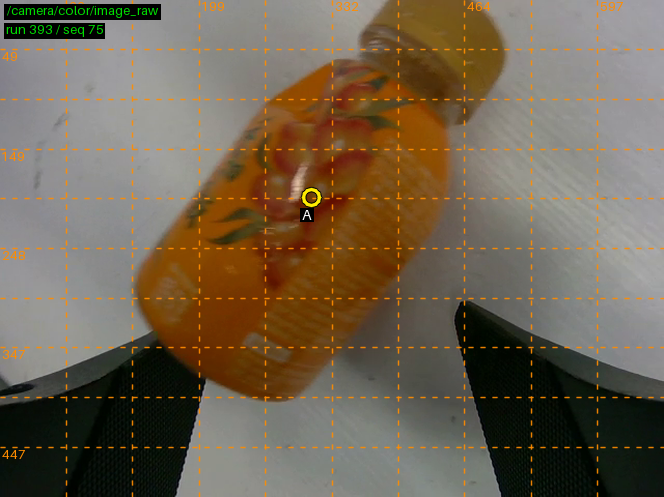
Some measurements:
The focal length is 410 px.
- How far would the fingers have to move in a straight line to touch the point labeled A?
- 6.6 centimeters
